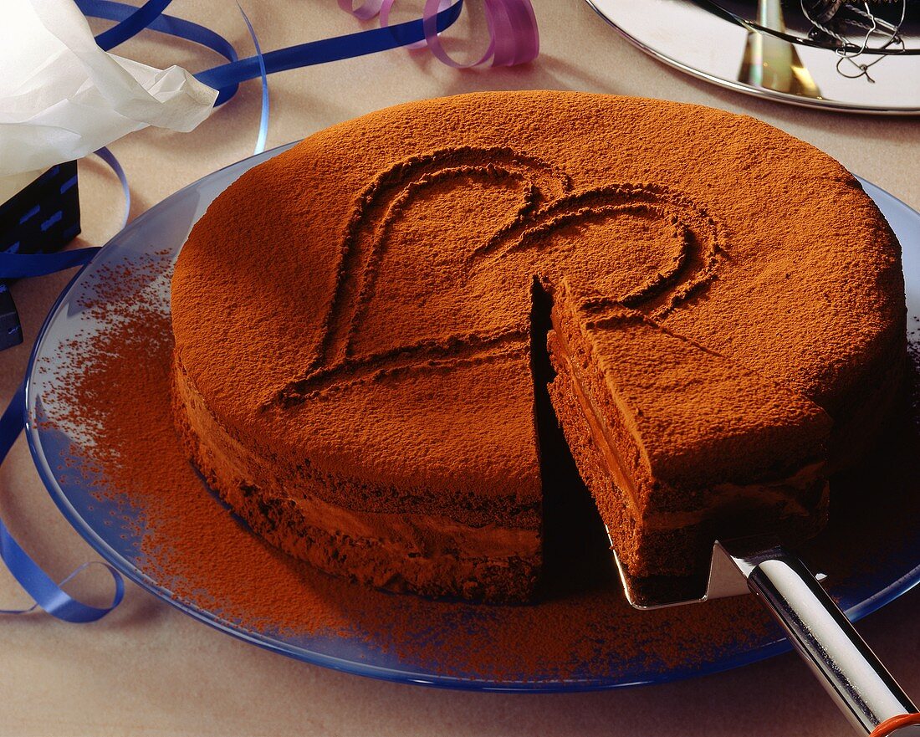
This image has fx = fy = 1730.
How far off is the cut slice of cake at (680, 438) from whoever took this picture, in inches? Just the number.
19.2
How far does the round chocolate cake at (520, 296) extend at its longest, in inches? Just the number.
8.8
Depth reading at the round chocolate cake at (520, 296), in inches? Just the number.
21.4
